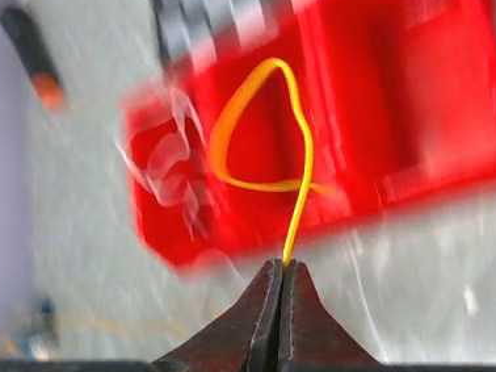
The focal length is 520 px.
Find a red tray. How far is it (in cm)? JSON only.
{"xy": [408, 88], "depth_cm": 42.2}
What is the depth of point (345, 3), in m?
0.392
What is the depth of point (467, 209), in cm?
39.0
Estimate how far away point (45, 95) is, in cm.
76.2
